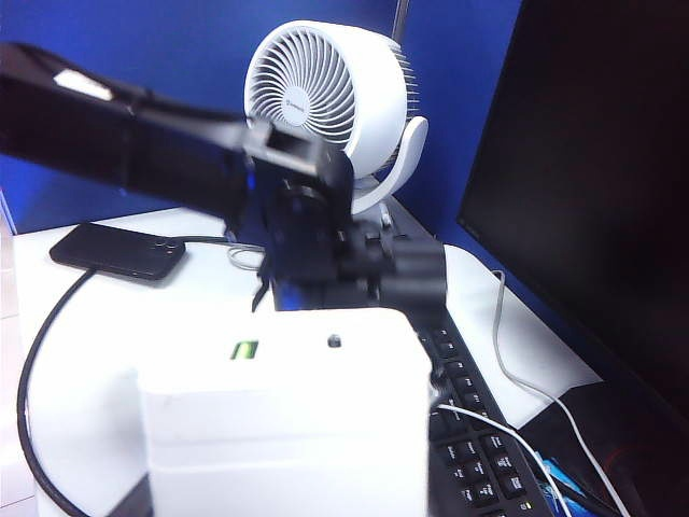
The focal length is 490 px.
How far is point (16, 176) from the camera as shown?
0.65 meters

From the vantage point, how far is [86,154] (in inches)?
10.17

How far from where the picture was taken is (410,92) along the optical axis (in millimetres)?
640

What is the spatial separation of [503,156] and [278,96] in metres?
0.31

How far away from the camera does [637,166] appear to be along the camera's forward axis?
352 millimetres

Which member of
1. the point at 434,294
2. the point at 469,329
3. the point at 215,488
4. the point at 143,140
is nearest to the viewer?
the point at 215,488

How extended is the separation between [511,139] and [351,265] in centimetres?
23.6

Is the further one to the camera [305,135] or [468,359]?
[468,359]

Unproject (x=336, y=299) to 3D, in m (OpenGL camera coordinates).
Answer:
(-0.009, -0.027, -0.307)

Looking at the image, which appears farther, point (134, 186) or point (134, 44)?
point (134, 44)

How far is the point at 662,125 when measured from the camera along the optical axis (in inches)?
12.97

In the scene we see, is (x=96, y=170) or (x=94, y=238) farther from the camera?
(x=94, y=238)

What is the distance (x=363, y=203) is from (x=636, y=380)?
0.41m

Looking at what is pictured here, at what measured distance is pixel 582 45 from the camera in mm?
362

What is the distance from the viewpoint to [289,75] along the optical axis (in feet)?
1.97

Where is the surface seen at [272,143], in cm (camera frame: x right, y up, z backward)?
(-4.3, 6.2, -27.1)

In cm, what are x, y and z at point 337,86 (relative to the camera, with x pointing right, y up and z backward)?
(-1.5, 19.8, -57.1)

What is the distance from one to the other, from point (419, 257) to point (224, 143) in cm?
13.4

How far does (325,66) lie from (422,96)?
24.6cm

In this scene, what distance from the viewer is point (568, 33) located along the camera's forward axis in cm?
36.9

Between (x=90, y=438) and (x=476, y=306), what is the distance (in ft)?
1.53

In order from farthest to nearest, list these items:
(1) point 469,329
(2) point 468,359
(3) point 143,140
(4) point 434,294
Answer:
(1) point 469,329 > (2) point 468,359 > (4) point 434,294 > (3) point 143,140

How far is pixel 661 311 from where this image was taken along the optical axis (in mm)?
367
